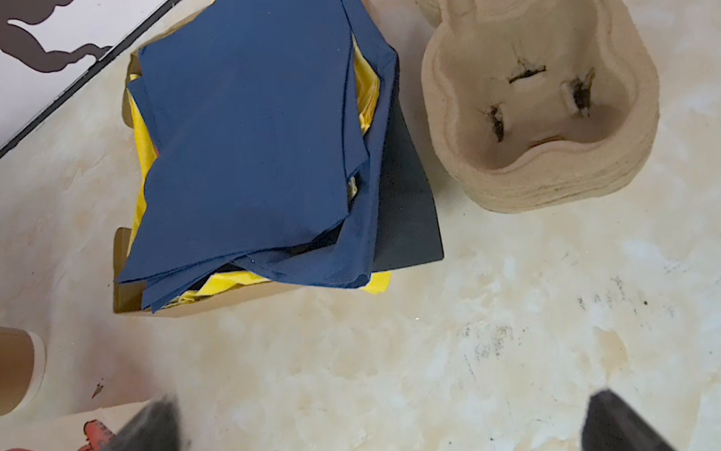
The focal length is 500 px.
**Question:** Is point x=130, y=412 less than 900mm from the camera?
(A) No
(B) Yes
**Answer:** (B)

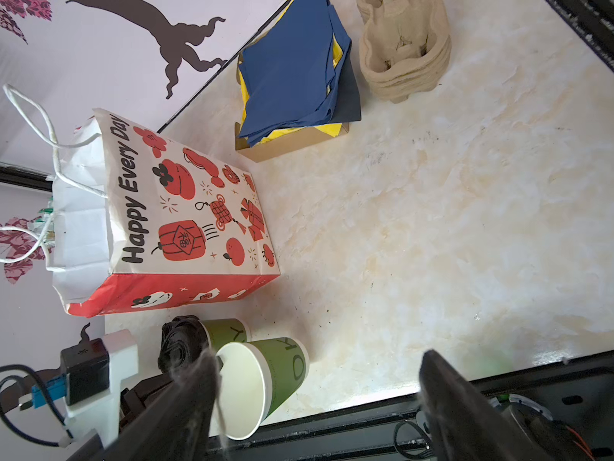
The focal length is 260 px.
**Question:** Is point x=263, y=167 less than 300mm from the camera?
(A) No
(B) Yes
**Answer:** (A)

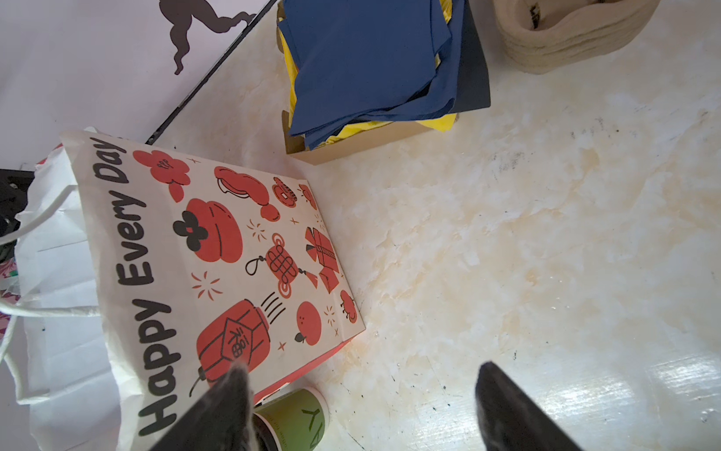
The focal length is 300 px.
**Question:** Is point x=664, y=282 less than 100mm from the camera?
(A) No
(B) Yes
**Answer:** (A)

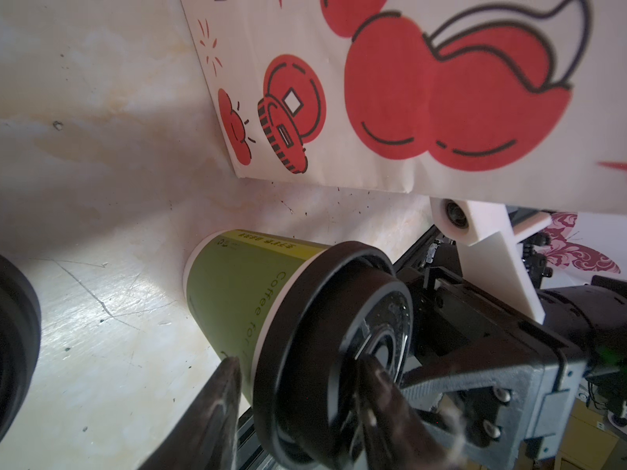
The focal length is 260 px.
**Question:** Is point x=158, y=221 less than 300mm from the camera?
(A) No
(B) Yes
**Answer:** (B)

